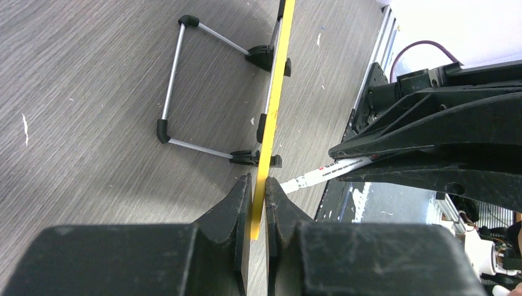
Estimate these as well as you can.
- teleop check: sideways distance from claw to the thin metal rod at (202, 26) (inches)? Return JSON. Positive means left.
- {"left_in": 2.7}
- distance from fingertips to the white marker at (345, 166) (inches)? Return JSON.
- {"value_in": 3.0}
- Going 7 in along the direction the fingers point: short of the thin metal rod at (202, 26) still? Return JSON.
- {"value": true}
